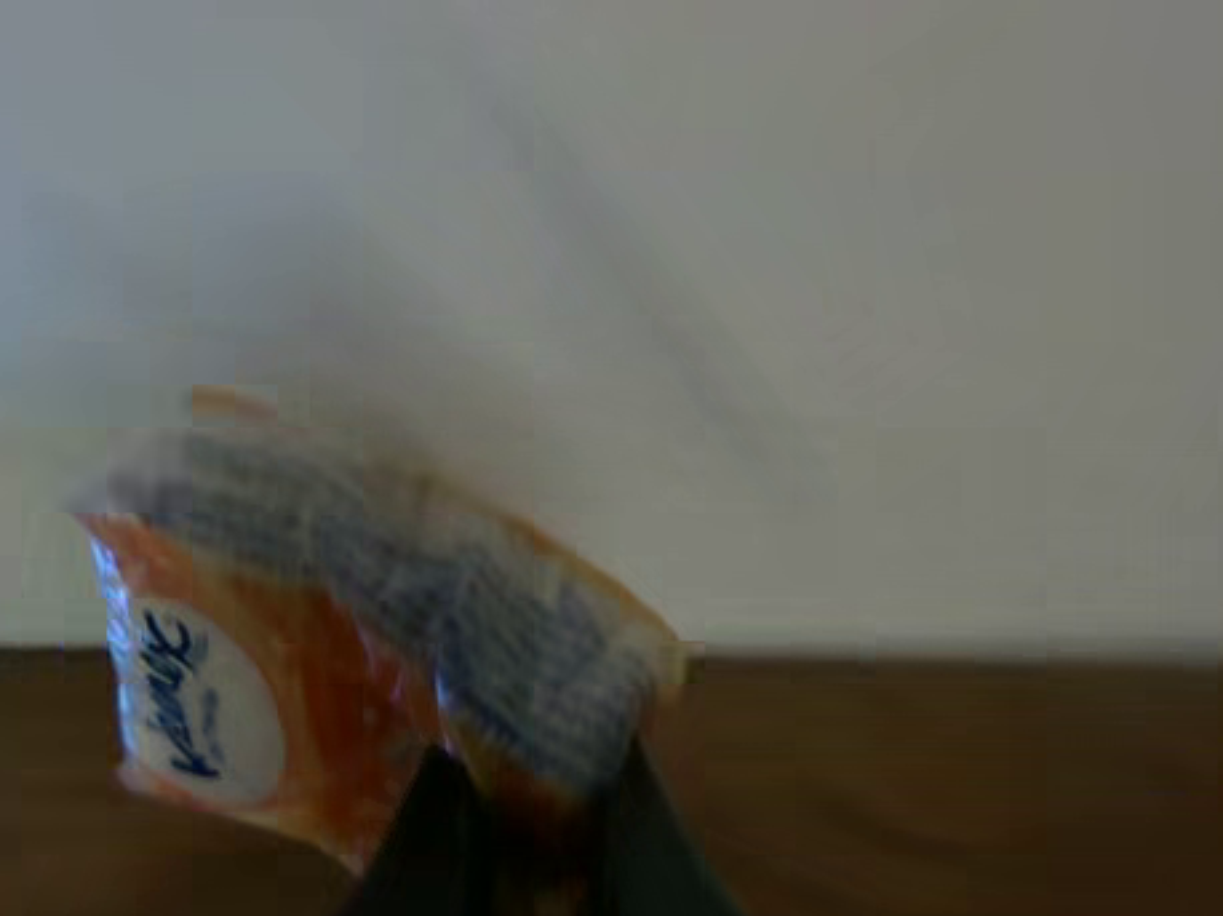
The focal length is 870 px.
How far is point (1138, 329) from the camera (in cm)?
26.1
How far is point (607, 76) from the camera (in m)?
0.16
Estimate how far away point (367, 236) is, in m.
0.17
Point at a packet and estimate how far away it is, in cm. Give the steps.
Pixel: (247, 556)
Edges: (95, 557), (619, 767)
Size in pixels = sqrt((619 - 95)^2 + (767 - 557)^2) = 565 px
Real size: about 5.9 cm
Distance from the camera = focal length * real size / size in pixels = 870 * 5.9 / 565 = 9.1 cm
